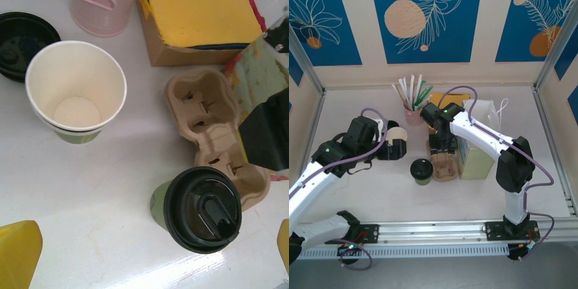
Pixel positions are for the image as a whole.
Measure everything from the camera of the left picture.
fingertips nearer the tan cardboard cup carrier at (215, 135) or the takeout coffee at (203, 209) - the takeout coffee
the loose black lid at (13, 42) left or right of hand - left
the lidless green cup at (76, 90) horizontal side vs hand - left
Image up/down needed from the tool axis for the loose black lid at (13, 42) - up
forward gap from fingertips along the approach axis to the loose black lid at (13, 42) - 264 millimetres
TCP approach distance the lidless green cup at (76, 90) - 231 millimetres
